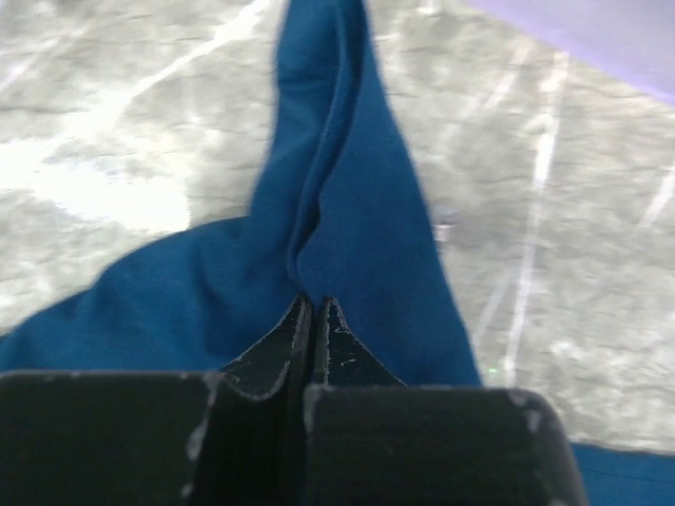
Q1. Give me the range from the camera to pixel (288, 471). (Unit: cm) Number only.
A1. 6.4

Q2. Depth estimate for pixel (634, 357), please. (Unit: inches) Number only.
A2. 8.1

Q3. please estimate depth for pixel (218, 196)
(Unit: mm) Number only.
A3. 150

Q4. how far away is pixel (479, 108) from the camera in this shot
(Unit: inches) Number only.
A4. 6.8

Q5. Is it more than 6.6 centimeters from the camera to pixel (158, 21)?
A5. yes

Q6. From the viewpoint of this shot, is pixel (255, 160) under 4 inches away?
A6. no

